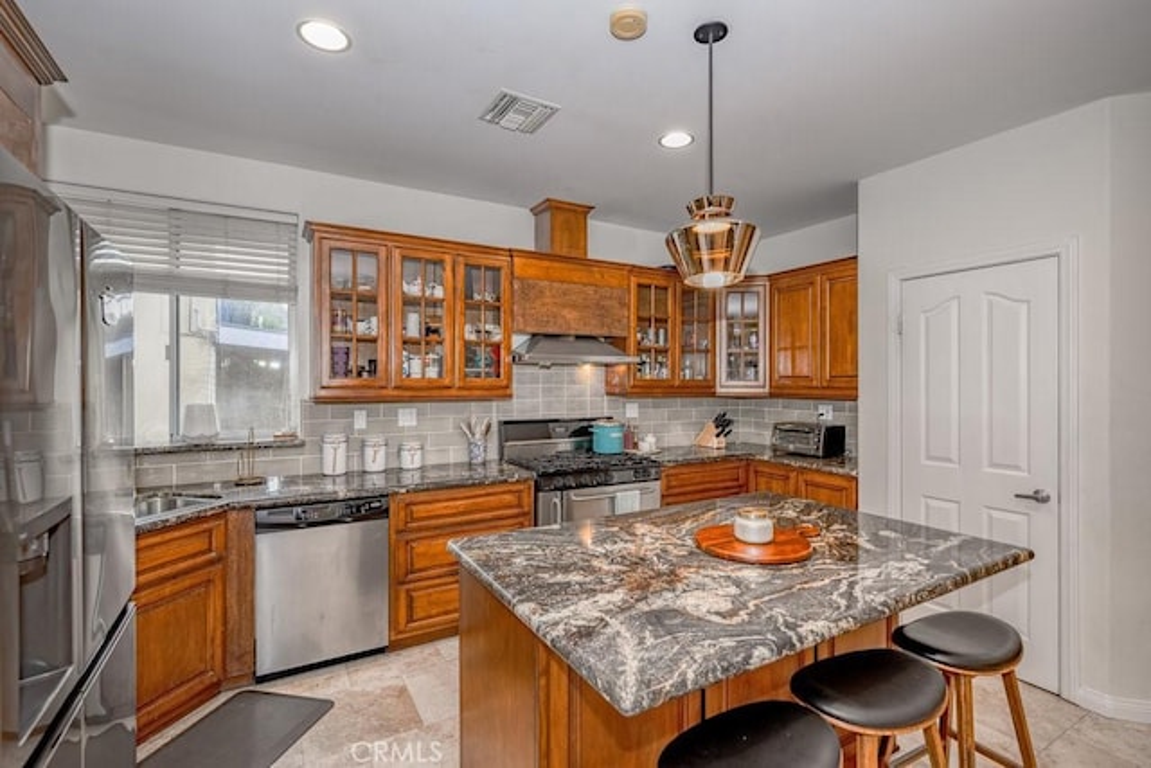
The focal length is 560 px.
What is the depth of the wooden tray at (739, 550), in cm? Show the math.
Endpoints: (694, 542), (812, 547)
Actual size ≈ 37.4 cm
Size in the image = √((812 − 694)² + (547 − 542)²) = 118 px
Depth = focal length × actual size / size in the image = 560 × 37.4 / 118 = 177.5 cm
